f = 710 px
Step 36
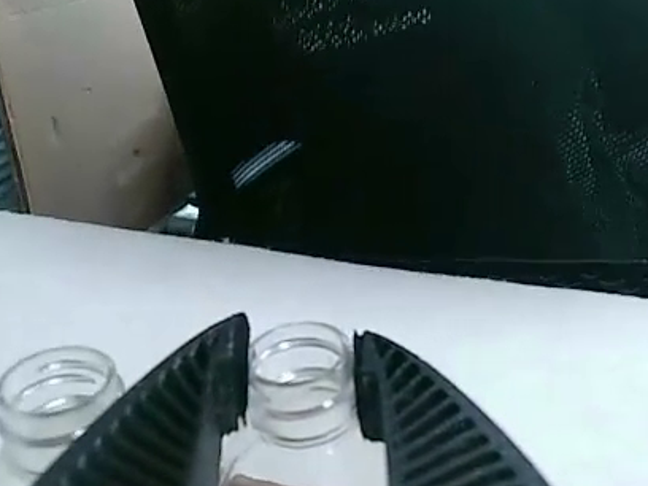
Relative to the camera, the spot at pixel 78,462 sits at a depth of 10 cm.
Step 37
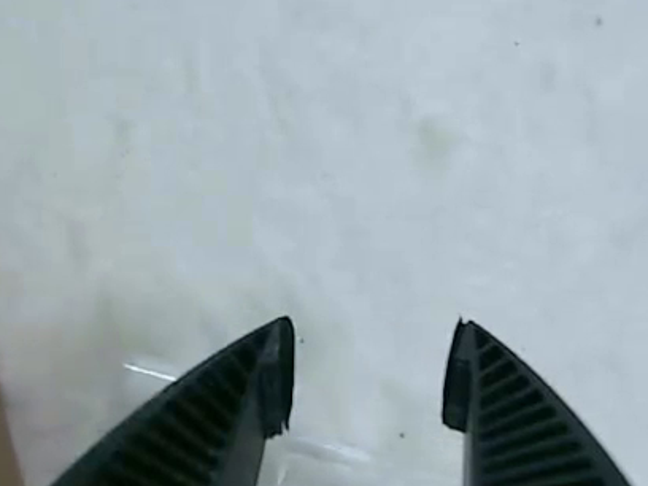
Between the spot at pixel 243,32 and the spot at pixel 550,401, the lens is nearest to the spot at pixel 550,401.
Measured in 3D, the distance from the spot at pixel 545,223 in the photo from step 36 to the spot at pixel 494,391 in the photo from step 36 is 26 cm.
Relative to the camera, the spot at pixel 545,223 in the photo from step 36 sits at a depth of 52 cm.
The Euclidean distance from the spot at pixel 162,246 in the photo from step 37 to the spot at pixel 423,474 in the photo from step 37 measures 9 cm.
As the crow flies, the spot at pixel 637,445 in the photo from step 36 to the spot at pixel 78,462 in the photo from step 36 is 24 cm.
